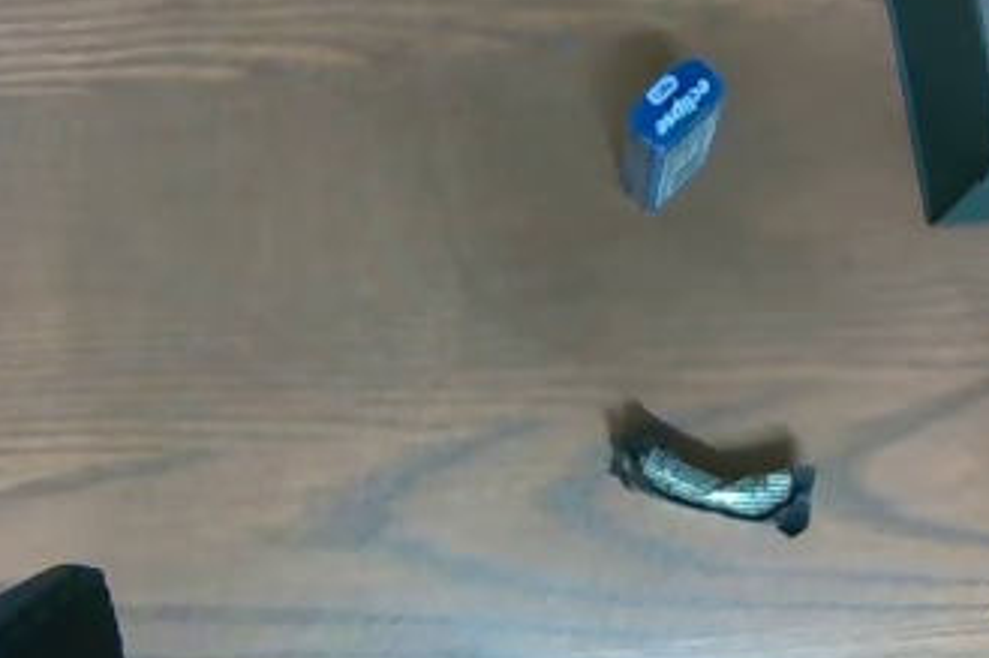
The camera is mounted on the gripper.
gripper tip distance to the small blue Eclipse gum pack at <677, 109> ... 300 millimeters.
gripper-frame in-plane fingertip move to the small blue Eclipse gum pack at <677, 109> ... Right by 48 millimeters / down by 35 millimeters.
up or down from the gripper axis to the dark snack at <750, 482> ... Down.
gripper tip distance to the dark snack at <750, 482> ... 304 millimeters.
